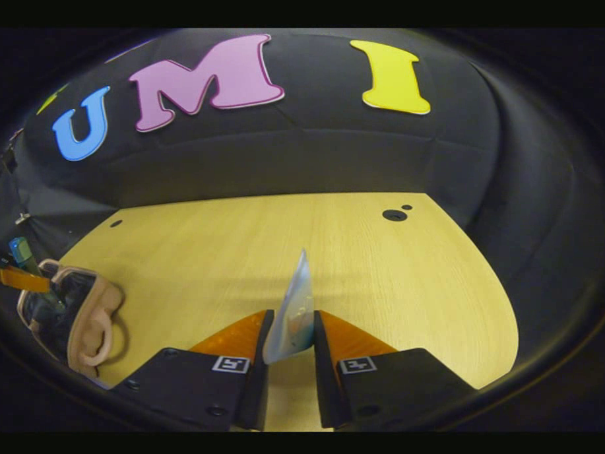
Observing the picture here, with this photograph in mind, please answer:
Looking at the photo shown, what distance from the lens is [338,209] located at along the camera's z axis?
44.8cm

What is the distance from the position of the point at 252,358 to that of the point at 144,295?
0.311 metres

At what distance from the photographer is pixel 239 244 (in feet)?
1.189

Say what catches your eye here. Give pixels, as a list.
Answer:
- sachet [293, 309]
- suitcase [86, 316]

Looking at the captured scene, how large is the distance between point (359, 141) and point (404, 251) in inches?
12.47

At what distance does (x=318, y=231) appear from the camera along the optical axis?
376 mm

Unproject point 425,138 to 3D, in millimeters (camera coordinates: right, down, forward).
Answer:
(336, -284, 395)

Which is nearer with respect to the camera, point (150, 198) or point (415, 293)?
point (415, 293)

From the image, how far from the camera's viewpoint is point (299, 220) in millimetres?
417

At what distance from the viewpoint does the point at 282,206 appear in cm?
48.1

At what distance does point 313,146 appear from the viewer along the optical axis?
0.458m

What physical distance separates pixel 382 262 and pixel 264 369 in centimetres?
27.1

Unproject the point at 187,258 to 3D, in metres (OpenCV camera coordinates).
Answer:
(-0.222, 0.064, 0.336)

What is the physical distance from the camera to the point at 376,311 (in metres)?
0.216

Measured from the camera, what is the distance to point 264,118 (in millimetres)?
394

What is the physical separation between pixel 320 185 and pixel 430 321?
465mm

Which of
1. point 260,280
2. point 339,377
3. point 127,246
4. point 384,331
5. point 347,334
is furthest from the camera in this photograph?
point 127,246

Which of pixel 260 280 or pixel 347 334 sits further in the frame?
pixel 260 280
